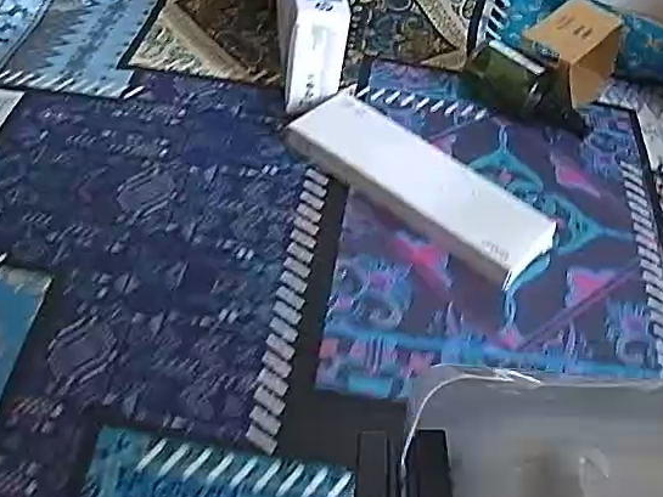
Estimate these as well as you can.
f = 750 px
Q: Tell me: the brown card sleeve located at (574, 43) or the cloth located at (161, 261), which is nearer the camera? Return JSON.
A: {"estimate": "cloth"}
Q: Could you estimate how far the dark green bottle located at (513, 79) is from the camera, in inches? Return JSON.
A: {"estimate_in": 18.4}
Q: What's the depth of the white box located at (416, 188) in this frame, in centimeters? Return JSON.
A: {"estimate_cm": 40.3}
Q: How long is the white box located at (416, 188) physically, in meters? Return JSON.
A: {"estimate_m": 0.159}
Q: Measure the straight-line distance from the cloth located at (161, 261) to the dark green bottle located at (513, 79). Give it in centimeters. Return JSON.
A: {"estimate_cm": 24.8}
